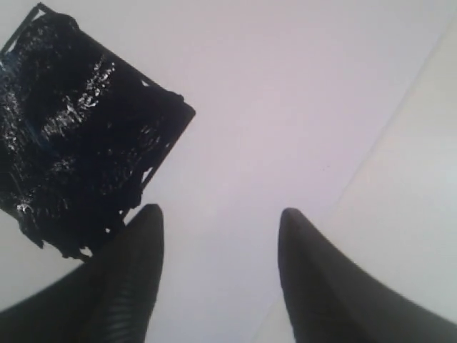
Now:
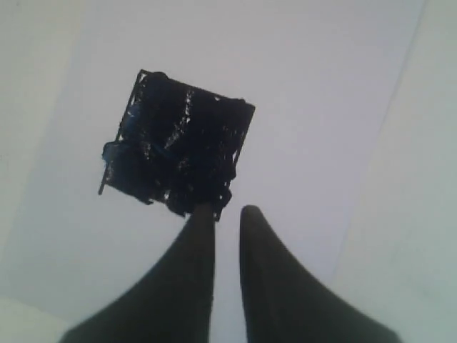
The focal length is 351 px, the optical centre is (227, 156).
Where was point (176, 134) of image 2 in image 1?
[67, 118]
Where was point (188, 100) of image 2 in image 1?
[98, 69]
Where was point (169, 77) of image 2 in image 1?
[80, 28]
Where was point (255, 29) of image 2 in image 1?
[225, 6]
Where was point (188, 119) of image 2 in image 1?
[93, 102]
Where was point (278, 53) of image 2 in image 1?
[247, 49]
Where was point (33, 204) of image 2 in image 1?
out of view
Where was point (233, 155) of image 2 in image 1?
[145, 173]
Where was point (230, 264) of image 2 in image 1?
hidden
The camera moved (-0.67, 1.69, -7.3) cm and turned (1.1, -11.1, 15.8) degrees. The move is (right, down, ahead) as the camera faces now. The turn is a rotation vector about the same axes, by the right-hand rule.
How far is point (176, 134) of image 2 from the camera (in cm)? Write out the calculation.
In image 1: (67, 118)
Lens distortion: small
Without the rotation = (67, 118) rotated by (-1.1, 11.1, -15.8) degrees = (140, 160)
Shift in x = 140 - 176 = -36 px
Pixels from centre = 140 - 227 = -87 px
Depth = (focal length · move right - pixels from centre · move ahead) / shift = (351 · (-0.67) - (-87) · (-7.3)) / (-36) = (-235.17 - 635.1) / (-36) = -870.27 / (-36) = 24.2 cm
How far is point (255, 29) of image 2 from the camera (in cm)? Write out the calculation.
In image 1: (225, 6)
Lens distortion: small
Without the rotation = (225, 6) rotated by (-1.1, 11.1, -15.8) degrees = (252, 10)
Shift in y = 10 - 29 = -19 px
Pixels from centre = 10 - 156 = -146 px
Depth = (focal length · move down - pixels from centre · move ahead) / shift = (351 · 1.69 - (-146) · (-7.3)) / (-19) = (593.19 - 1065.8) / (-19) = -472.61 / (-19) = 24.9 cm
